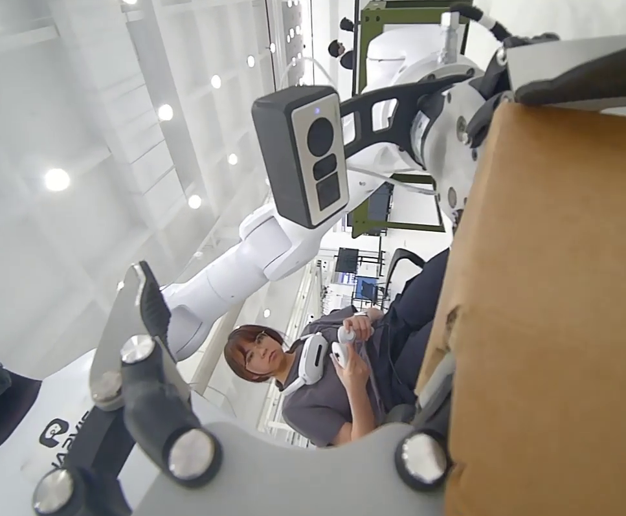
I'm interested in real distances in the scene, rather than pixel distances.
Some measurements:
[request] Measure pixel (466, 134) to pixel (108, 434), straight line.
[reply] 16.5 centimeters.
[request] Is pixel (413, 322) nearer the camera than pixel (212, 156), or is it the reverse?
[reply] Pixel (413, 322).
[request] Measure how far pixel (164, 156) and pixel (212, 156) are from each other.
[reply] 96.7 centimeters.
